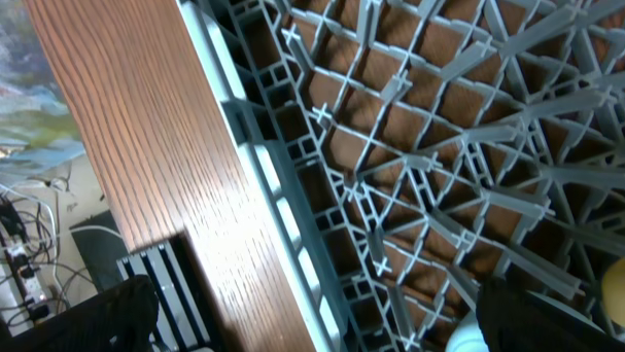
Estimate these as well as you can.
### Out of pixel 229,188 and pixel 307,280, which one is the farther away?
Pixel 229,188

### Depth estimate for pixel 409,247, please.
298 mm

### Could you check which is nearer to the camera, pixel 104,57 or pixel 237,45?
Pixel 237,45

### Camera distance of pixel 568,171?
269 mm

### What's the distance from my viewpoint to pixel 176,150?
327 mm

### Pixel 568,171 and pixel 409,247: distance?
143 mm

